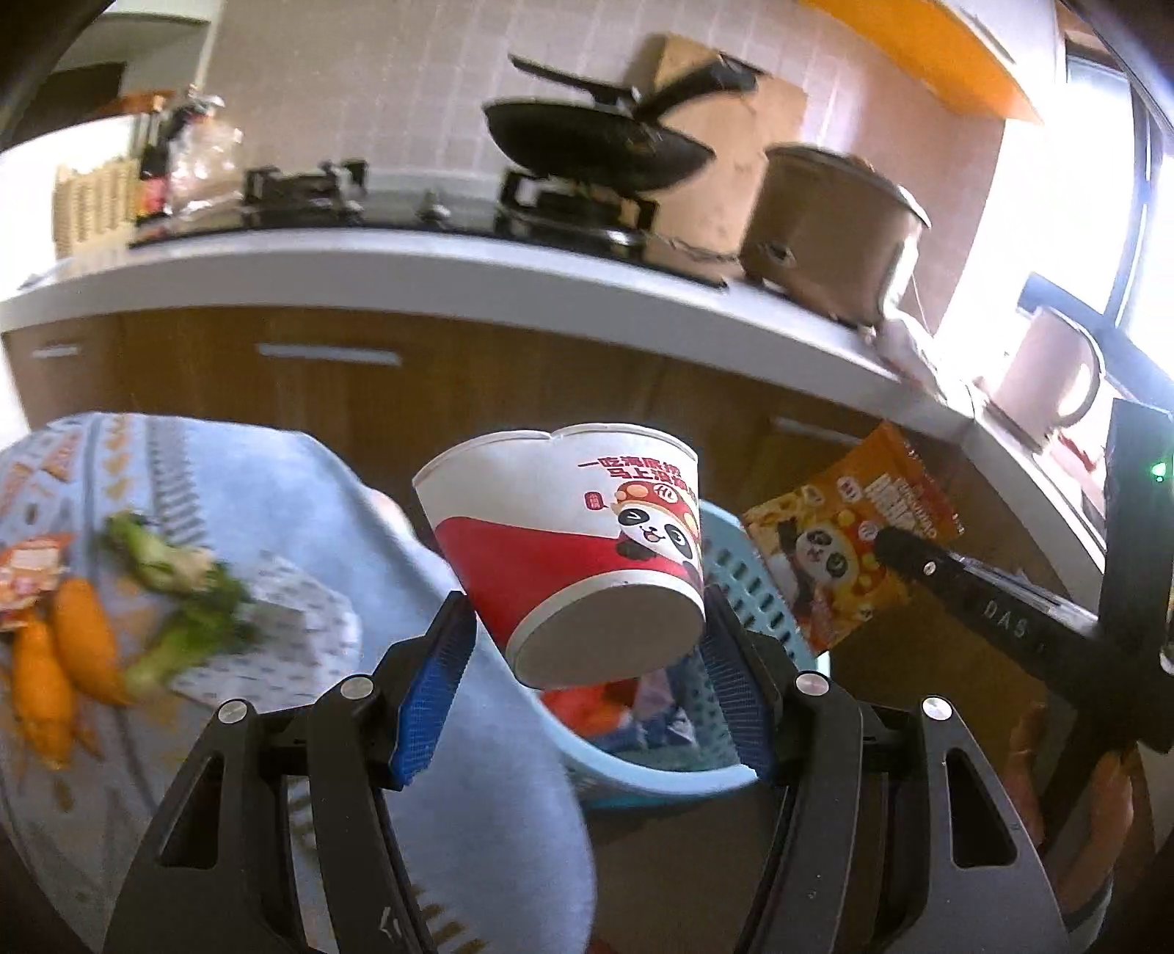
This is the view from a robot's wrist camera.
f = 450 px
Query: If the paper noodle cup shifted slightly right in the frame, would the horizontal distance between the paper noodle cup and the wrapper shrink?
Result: Yes.
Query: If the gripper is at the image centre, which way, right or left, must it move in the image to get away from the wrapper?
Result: Left.
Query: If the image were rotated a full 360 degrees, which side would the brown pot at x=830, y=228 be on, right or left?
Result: Right.
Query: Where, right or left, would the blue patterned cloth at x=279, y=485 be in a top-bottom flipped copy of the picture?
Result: Left.
